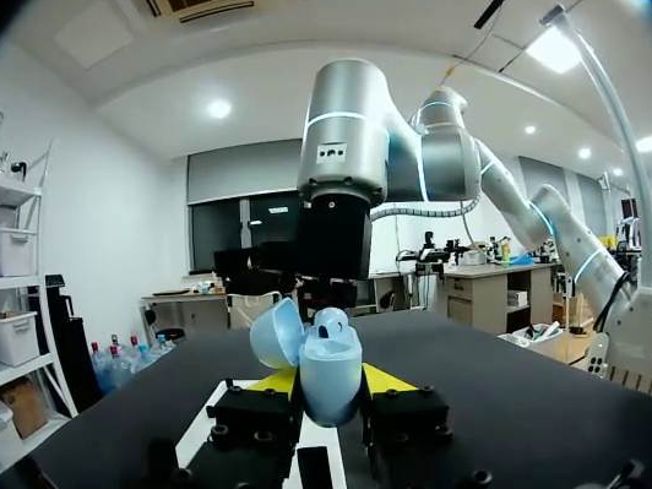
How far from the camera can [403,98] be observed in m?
2.180

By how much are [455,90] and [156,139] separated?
3.092 metres

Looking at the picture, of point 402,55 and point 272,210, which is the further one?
point 272,210

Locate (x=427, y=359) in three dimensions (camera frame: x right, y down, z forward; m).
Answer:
(0.160, 0.179, 0.356)

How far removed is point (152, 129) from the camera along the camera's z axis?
203.5 cm

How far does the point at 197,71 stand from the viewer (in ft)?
4.800

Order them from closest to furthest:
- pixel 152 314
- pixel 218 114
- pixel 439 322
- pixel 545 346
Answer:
pixel 439 322
pixel 545 346
pixel 152 314
pixel 218 114

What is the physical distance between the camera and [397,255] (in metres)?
2.658

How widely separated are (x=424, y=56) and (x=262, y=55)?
47.85 inches

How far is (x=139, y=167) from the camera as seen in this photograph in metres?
2.218

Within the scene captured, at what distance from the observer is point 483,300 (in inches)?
63.45

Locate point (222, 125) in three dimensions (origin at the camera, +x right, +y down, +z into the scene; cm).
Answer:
(-109.4, -128.8, 239.3)

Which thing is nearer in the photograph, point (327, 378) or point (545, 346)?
point (327, 378)

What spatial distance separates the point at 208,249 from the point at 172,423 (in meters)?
3.082

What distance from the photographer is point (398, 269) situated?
2.599 meters

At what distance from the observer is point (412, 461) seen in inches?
1.91

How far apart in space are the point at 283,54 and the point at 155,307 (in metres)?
2.916

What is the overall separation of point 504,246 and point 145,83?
3371 mm

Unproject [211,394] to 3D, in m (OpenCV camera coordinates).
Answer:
(-0.162, 0.204, 0.289)

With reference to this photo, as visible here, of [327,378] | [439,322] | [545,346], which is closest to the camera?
[327,378]

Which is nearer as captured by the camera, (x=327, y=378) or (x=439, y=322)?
(x=327, y=378)

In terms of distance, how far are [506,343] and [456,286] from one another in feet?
5.415

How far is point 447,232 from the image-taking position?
2945 mm
